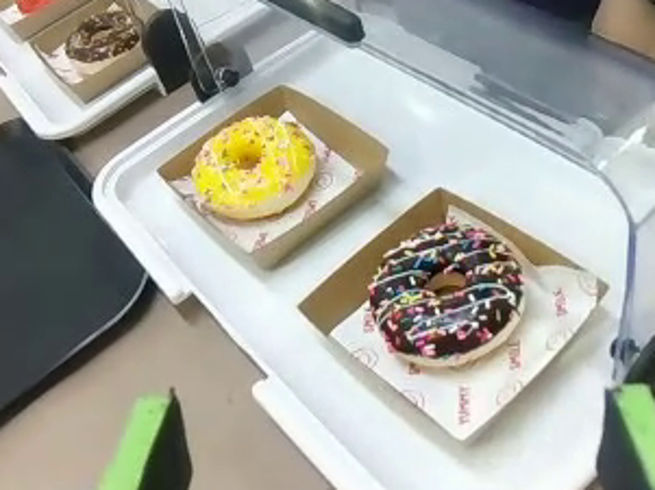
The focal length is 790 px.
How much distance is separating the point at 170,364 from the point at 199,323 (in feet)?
0.118

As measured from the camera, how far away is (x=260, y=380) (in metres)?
0.509

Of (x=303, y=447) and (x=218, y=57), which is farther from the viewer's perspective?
(x=218, y=57)

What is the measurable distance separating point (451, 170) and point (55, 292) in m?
0.317

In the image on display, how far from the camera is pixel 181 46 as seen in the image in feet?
2.156

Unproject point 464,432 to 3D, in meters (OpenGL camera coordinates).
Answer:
(0.072, -0.101, -0.413)

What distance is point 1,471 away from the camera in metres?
0.512

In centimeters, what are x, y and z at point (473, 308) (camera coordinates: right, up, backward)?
(8.3, -3.7, -44.7)

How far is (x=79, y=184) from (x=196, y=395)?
10.04 inches

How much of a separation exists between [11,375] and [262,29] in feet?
1.126

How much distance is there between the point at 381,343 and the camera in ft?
1.561

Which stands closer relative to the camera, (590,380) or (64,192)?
(590,380)

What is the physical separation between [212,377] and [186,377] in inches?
0.80

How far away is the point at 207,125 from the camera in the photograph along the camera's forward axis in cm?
65.1

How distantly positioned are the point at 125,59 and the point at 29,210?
173 mm

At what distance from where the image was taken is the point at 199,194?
572 millimetres

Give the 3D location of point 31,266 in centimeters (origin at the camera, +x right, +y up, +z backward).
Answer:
(-24.4, -2.1, -62.7)

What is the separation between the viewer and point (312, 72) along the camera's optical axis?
2.152 ft

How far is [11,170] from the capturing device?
0.725m

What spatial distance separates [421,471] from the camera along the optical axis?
1.391 feet

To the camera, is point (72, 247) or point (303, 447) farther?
point (72, 247)
